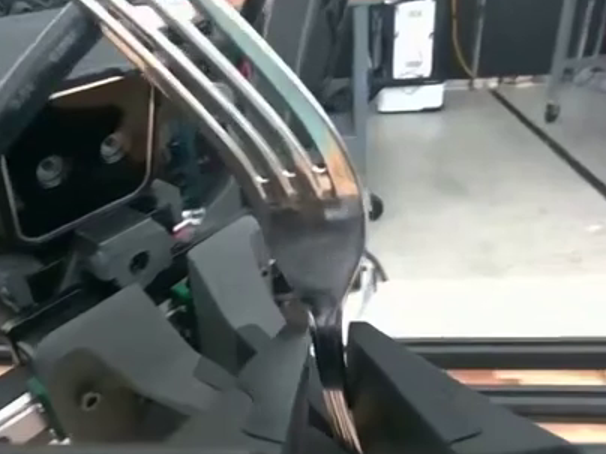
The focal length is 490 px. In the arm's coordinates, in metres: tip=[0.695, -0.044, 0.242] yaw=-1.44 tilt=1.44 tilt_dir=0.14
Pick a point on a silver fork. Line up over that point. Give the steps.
Silver fork: pixel (299, 164)
Spot straight below the gripper: (324, 339)
Offset right in the picture: about -0.002 m
Offset up in the picture: about 0.004 m
Picture right, in the arm's axes = (cos(yaw), sin(yaw)) = (cos(-1.44), sin(-1.44)) = (0.130, -0.991)
Picture up, in the arm's axes = (-sin(yaw), cos(yaw)) = (0.991, 0.130)
Move = offset right * picture right + offset up * picture up = -0.002 * (0.130, -0.991) + 0.004 * (0.991, 0.130) = (0.004, 0.003) m
Goal = tip + move = (0.695, -0.044) + (0.004, 0.003) = (0.699, -0.041) m
Length of the move = sqrt(0.004^2 + 0.003^2) = 0.005 m
Already lined up (within 0.02 m)? 0.005 < 0.02, so yes
